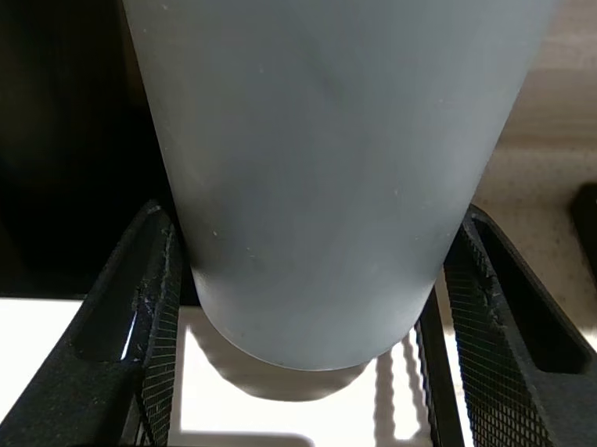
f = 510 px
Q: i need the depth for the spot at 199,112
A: 8.2cm
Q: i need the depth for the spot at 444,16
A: 6.5cm
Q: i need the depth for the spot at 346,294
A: 10.7cm
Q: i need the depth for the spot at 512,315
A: 10.2cm
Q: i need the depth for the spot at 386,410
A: 15.5cm
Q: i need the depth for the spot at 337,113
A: 7.5cm
